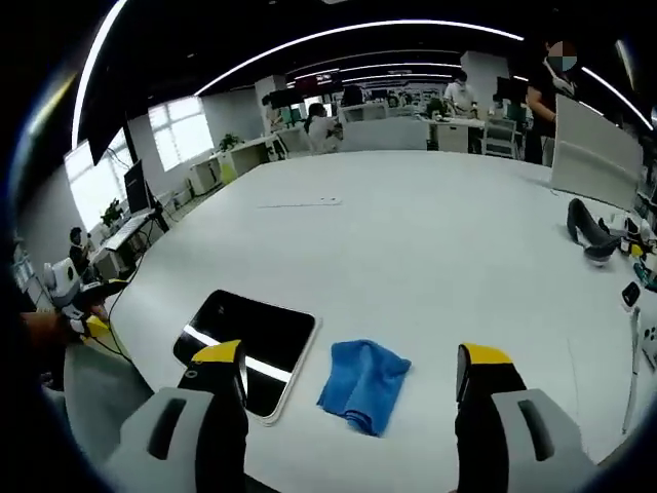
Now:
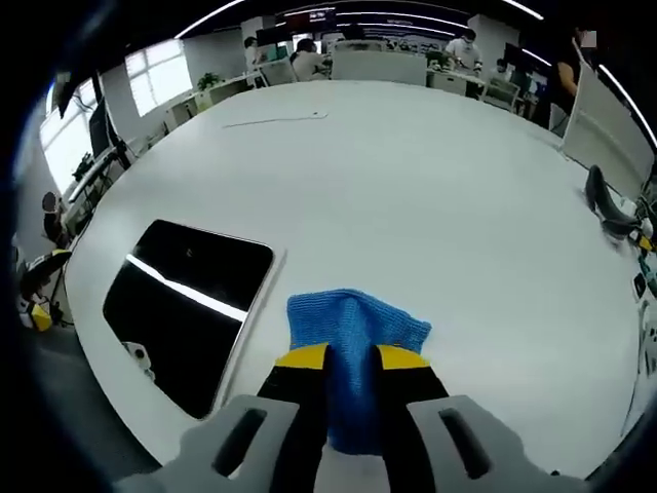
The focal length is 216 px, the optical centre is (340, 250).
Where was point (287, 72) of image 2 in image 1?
[303, 138]
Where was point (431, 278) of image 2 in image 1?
[410, 331]
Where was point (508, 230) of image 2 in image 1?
[476, 289]
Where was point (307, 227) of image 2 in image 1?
[332, 302]
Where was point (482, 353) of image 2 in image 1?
[444, 375]
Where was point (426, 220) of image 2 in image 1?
[410, 292]
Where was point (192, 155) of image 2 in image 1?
[233, 234]
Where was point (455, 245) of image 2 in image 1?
[429, 308]
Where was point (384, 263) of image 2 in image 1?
[380, 323]
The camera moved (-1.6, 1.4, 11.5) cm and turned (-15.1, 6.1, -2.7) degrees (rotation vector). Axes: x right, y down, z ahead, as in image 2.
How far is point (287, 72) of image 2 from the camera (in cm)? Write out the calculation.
In image 1: (303, 138)
Lens distortion: too large to triangulate
Estimated depth ≈ 162.1 cm
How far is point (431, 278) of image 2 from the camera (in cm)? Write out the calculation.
In image 1: (410, 331)
Lens distortion: too large to triangulate
Estimated depth ≈ 16.2 cm
